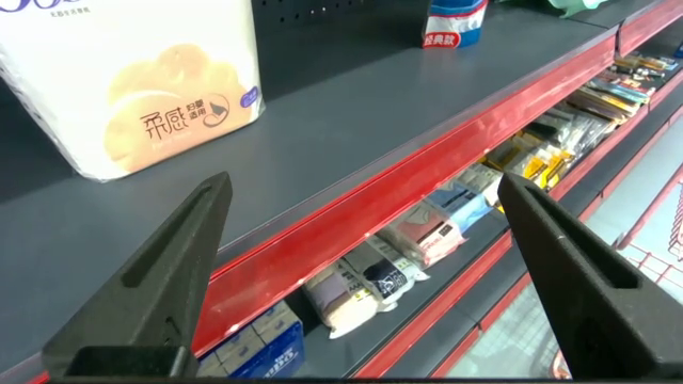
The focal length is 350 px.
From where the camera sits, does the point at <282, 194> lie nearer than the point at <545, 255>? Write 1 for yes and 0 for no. 0
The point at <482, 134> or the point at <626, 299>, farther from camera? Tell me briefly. That would be the point at <482, 134>.
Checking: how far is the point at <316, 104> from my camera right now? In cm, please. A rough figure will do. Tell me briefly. About 33 cm from the camera.
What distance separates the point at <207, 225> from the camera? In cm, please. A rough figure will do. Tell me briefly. The point at <207, 225> sits about 10 cm away.
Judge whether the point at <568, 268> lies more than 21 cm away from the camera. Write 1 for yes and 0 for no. 0
